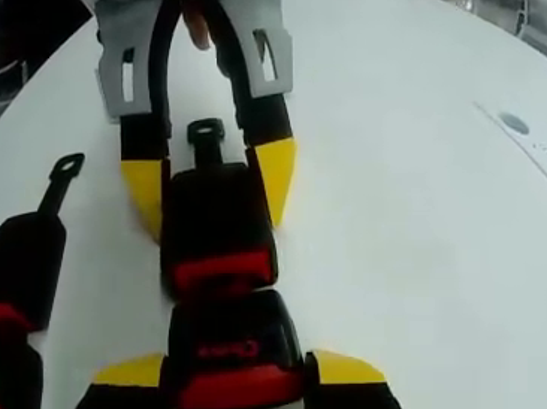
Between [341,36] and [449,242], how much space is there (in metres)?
0.391

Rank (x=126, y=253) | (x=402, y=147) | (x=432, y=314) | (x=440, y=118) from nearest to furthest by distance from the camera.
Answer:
1. (x=432, y=314)
2. (x=126, y=253)
3. (x=402, y=147)
4. (x=440, y=118)

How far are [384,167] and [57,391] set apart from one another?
9.57 inches

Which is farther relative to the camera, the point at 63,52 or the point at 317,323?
the point at 63,52

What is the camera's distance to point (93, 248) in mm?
167

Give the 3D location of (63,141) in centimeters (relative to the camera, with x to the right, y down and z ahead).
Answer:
(-20.1, -6.6, 25.4)

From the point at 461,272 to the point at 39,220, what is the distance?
0.250m

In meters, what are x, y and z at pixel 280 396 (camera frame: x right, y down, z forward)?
(0.005, 0.070, 0.102)

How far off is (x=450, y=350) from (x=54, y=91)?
51.4cm

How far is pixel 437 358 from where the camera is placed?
124 mm

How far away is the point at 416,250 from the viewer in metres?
0.168

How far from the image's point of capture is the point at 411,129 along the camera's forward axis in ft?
0.842

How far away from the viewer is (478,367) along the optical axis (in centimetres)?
11.8

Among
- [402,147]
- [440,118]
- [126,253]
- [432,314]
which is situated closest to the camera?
[432,314]

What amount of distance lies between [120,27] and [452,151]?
0.833 feet

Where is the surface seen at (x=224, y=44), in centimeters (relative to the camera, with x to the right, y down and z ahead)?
(-2.2, -8.1, 14.3)

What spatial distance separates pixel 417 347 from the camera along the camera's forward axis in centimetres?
12.9

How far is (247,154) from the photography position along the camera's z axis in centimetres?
16.1

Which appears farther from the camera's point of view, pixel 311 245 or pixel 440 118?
pixel 440 118

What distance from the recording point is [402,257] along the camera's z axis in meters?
0.165

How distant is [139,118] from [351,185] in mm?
135

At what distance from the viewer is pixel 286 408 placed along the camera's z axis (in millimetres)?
111
